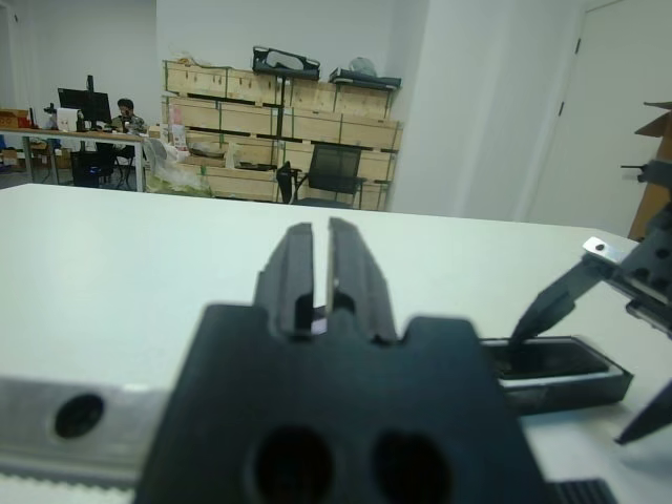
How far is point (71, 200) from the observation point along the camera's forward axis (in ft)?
1.726

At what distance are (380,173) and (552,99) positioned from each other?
5.058 ft

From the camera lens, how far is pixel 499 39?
2.370 metres

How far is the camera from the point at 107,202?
546mm

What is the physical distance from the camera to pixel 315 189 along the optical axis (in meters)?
2.475

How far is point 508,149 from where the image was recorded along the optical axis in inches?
104.01

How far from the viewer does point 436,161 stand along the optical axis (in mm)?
2601

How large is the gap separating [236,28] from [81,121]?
4.904ft

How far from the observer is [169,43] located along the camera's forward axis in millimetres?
2654

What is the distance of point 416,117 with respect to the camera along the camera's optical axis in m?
2.474

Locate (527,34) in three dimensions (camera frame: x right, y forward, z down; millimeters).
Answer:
(1646, 2381, -1721)

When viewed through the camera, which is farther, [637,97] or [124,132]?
[124,132]

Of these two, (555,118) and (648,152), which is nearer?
(648,152)

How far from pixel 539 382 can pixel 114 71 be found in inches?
178.70

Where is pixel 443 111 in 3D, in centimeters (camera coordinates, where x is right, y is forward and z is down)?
(101.2, 248.7, -113.9)

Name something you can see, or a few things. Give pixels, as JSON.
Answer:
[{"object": "person", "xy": [129, 113]}]

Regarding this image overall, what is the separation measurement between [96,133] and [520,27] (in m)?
3.384

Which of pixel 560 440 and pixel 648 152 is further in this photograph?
pixel 648 152
